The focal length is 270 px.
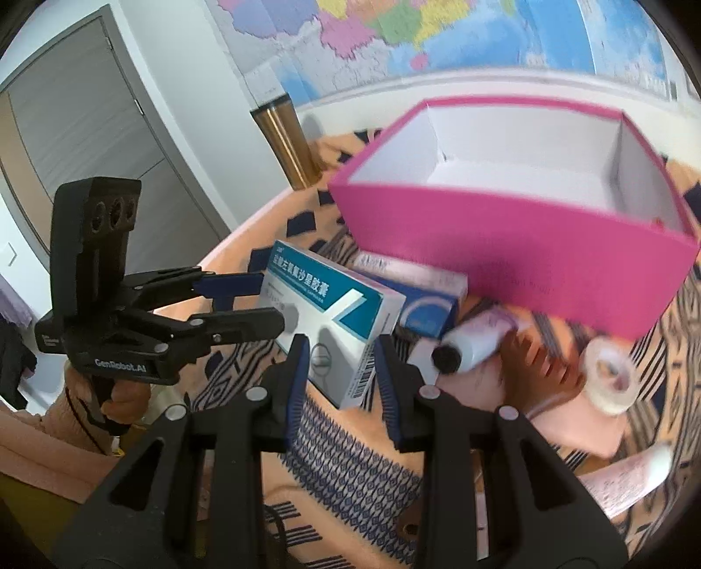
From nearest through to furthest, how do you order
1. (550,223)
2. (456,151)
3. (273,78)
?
(550,223) → (456,151) → (273,78)

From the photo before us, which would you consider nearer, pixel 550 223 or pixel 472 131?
pixel 550 223

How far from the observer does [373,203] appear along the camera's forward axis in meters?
0.201

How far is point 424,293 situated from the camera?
0.656 ft

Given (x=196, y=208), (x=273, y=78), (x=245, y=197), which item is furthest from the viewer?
(x=196, y=208)

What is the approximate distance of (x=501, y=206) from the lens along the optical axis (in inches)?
5.16

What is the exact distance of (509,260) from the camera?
15.6 centimetres

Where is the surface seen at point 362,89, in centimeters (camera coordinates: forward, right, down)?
(41.2, 4.0, -34.4)

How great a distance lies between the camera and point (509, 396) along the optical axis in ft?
0.393

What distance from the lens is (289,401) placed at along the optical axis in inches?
2.86

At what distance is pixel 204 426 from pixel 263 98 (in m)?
0.744

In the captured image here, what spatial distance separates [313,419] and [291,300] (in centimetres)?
9.8

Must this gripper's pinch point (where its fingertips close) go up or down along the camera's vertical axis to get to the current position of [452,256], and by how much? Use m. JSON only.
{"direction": "up", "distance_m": 0.051}

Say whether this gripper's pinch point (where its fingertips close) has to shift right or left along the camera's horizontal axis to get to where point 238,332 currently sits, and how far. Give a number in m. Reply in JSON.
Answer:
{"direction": "left", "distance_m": 0.054}

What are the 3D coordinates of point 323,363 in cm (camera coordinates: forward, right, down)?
(12.7, -0.8, 4.3)

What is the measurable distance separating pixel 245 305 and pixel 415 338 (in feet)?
0.688

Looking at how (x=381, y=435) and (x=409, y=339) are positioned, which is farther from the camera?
(x=409, y=339)

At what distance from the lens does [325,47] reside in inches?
14.73

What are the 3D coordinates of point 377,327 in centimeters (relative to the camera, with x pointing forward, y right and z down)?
(11.7, 1.6, 2.3)

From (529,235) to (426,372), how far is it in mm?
104

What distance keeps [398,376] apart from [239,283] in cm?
15.2

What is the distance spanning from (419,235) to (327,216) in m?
0.225

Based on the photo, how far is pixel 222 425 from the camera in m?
0.060

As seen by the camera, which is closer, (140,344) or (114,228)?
(140,344)

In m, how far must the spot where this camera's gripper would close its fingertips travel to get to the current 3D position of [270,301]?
0.068

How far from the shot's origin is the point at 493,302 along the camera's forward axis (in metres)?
0.196

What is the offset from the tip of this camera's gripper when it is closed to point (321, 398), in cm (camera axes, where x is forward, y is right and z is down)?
(6.5, -1.6, 5.9)
